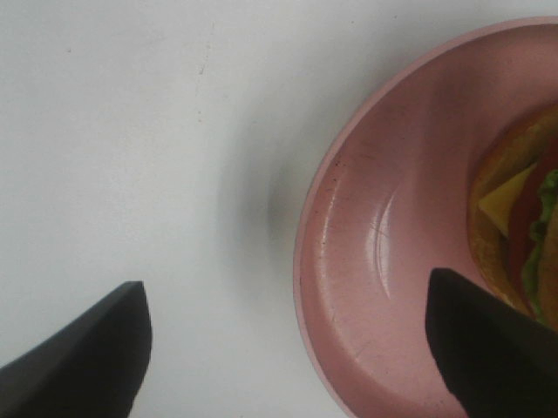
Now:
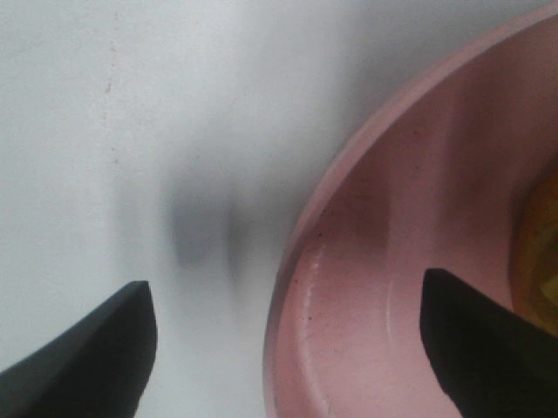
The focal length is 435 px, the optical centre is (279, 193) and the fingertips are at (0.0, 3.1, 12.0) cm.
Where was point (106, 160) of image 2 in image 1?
[194, 120]
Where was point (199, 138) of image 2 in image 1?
[257, 110]
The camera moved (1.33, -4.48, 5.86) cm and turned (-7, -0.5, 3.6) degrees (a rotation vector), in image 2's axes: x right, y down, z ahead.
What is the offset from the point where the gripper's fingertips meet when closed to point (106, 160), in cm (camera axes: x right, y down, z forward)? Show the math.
In image 1: (194, 120)
Lens distortion: small
Corrected for the turn = (194, 120) rotated by (7, 0.5, -3.6) degrees = (189, 70)
Shift in y = 70 - 160 = -90 px
Pixels from centre = 70 - 193 = -123 px
Depth = (focal length · move down - pixels from centre · move ahead) / shift = (435 · (-4.48) - (-123) · 5.86) / (-90) = (-1948.8 - (-720.78)) / (-90) = -1228.02 / (-90) = 13.6 cm
Right of the camera = (x - centre x) · depth / focal length = (106 - 279) · 13.6 / 435 = -5.4 cm
Down from the camera = (y - centre y) · depth / focal length = (160 - 193) · 13.6 / 435 = -1.0 cm
From the fingertips = (right, down, depth) - fingertips = (-5.4, -1.0, 13.6) - (0.0, 3.1, 12.0) = (-5.4, -4.1, 1.6) cm
Between the fingers? no
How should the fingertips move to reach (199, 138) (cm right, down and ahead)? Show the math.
In image 1: (257, 110)
Lens distortion: small
Corrected for the turn = (257, 110) rotated by (7, 0.5, -3.6) degrees = (253, 55)
Shift in y = 55 - 138 = -83 px
Pixels from centre = 55 - 193 = -138 px
Depth = (focal length · move down - pixels from centre · move ahead) / shift = (435 · (-4.48) - (-138) · 5.86) / (-83) = (-1948.8 - (-808.68)) / (-83) = -1140.12 / (-83) = 13.7 cm
Right of the camera = (x - centre x) · depth / focal length = (199 - 279) · 13.7 / 435 = -2.5 cm
Down from the camera = (y - centre y) · depth / focal length = (138 - 193) · 13.7 / 435 = -1.7 cm
From the fingertips = (right, down, depth) - fingertips = (-2.5, -1.7, 13.7) - (0.0, 3.1, 12.0) = (-2.5, -4.8, 1.7) cm
Between the fingers? no
